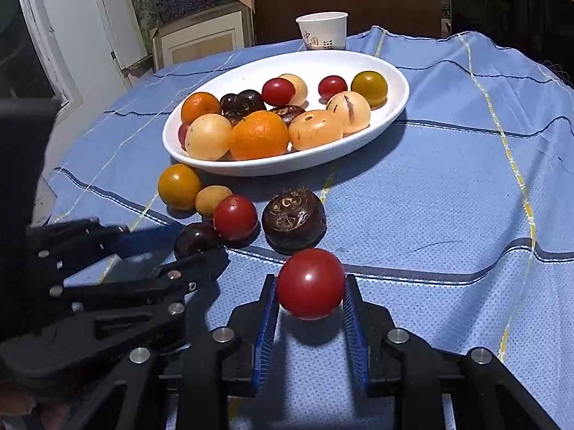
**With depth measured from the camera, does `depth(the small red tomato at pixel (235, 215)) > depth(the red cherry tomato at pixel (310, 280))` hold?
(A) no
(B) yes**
B

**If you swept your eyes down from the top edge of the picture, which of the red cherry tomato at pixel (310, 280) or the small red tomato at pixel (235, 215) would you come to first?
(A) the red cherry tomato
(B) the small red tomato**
B

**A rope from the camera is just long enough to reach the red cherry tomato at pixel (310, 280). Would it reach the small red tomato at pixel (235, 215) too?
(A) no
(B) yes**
A

